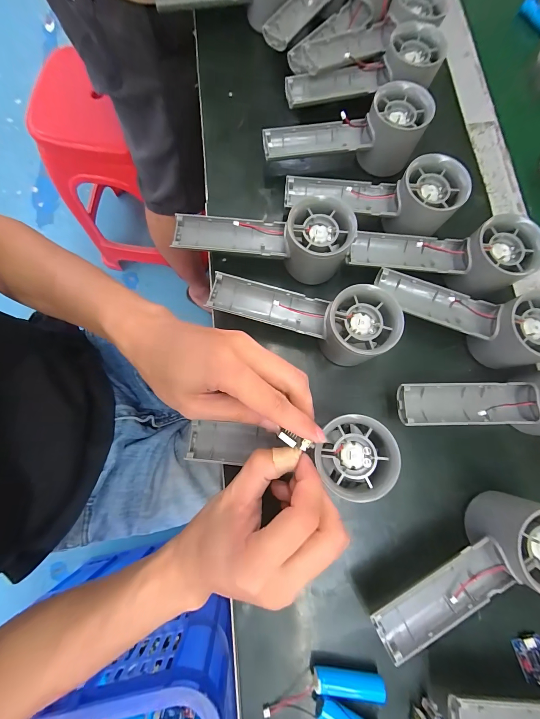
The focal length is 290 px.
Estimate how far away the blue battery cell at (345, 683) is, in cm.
21.3
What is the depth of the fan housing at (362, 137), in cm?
29.1
